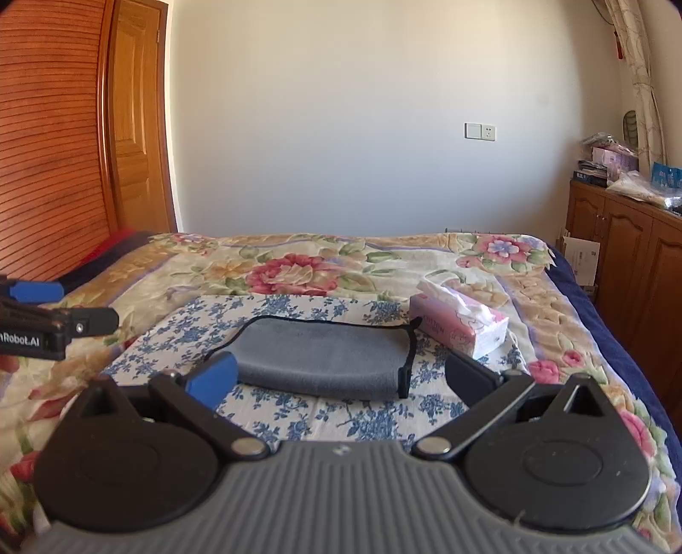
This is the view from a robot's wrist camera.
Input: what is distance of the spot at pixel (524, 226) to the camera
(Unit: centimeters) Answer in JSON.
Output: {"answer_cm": 154.1}
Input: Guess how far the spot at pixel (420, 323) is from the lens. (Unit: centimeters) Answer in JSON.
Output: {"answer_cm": 50.4}
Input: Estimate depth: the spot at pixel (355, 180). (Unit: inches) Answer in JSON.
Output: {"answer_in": 64.6}
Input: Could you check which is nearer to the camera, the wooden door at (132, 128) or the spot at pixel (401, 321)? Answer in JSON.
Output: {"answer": "spot at pixel (401, 321)"}
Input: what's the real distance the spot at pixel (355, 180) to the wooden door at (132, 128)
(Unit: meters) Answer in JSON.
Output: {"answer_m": 1.354}
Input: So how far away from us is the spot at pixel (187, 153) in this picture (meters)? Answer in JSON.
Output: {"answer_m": 1.732}
